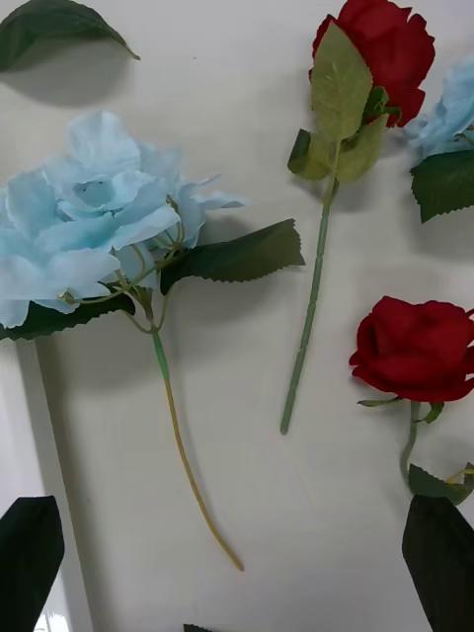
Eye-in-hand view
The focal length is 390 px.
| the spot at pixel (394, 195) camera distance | 31.4 centimetres. |
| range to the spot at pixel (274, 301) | 29.0 centimetres. |
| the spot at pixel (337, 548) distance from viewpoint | 27.2 centimetres. |
